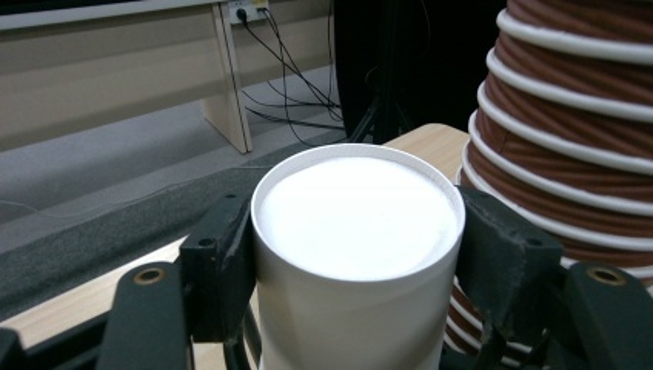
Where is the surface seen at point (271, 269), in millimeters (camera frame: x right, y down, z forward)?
(-13, 20, 81)

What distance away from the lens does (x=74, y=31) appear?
1059 millimetres

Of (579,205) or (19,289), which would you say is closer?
(579,205)

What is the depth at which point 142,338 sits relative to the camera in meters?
0.052

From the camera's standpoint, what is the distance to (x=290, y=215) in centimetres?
8.9

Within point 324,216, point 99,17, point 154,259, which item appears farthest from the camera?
point 99,17

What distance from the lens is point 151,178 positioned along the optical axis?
60.43 inches

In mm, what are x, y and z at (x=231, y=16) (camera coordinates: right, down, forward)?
(-361, -648, 1272)

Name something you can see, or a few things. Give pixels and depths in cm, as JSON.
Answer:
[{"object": "top white paper cup", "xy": [358, 232], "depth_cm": 8.4}]

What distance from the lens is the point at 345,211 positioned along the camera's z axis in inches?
3.52

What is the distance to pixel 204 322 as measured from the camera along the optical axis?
7.3cm

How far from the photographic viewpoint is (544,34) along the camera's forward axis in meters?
0.096

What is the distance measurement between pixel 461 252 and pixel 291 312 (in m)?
0.048

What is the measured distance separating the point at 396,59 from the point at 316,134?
2.250 feet

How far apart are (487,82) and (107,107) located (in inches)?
55.46

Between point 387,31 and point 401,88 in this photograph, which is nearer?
point 387,31

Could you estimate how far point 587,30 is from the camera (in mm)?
88

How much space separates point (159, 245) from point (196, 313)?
1304 mm
